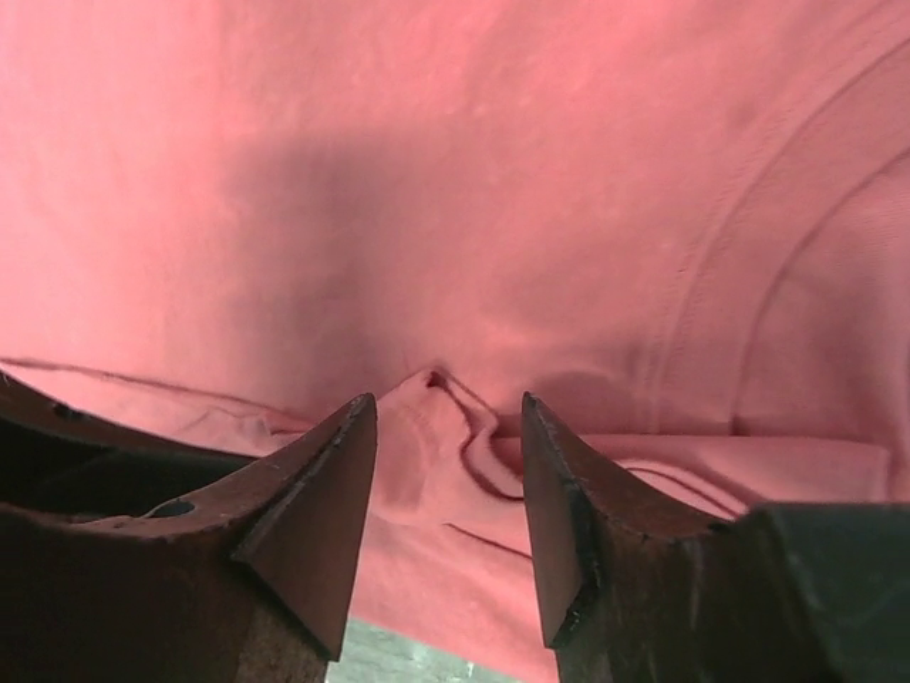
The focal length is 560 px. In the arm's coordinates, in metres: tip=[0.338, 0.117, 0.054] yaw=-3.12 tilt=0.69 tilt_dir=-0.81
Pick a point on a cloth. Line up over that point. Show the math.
Cloth: pixel (623, 209)
Spot straight below the gripper: (510, 355)
Error right in the picture ≈ 0.032 m
Error up in the picture ≈ 0.049 m
Picture right, in the arm's axes = (cos(yaw), sin(yaw)) = (cos(-3.12), sin(-3.12)) = (-1.000, -0.022)
Picture up, in the arm's axes = (-sin(yaw), cos(yaw)) = (0.022, -1.000)
Move = error right × picture right + error up × picture up = 0.032 × (-1.000, -0.022) + 0.049 × (0.022, -1.000) = (-0.031, -0.050) m
Target = tip + move = (0.338, 0.117) + (-0.031, -0.050) = (0.307, 0.067) m
Distance to move = √((-0.031)² + (-0.050)²) = 0.059 m
Lined up before the move (within 0.02 m)? 0.059 ≥ 0.02, so no
